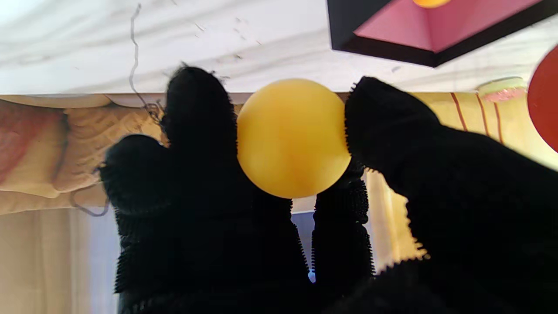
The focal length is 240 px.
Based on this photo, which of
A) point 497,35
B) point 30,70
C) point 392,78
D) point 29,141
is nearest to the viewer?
point 497,35

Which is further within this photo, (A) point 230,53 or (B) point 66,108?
(B) point 66,108

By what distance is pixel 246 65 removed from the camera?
35.4 centimetres

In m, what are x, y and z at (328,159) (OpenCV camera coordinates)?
(0.020, 0.001, 0.094)

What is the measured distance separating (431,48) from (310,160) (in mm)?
222

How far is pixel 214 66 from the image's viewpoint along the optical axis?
34.9 centimetres

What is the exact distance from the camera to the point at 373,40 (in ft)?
0.66

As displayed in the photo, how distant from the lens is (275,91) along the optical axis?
0.10 meters

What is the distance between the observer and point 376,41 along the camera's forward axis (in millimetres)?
201

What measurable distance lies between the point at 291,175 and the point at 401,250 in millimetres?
585

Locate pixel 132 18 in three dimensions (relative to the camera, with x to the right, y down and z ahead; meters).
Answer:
(-0.142, -0.136, 0.232)

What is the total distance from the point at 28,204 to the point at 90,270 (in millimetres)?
187

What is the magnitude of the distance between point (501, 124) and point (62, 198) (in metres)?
1.13

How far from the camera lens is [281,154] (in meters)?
0.09

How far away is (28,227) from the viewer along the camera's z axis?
1.597 feet

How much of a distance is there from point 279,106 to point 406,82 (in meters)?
0.49

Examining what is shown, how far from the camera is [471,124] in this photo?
647 mm

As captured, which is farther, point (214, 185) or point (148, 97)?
point (148, 97)

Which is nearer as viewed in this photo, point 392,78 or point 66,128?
point 392,78

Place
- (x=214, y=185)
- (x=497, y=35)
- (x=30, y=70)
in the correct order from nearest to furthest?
1. (x=214, y=185)
2. (x=497, y=35)
3. (x=30, y=70)

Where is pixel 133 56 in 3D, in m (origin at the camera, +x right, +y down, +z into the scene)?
(-0.183, -0.127, 0.302)

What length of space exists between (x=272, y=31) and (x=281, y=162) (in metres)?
0.24

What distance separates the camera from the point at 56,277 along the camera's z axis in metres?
0.49
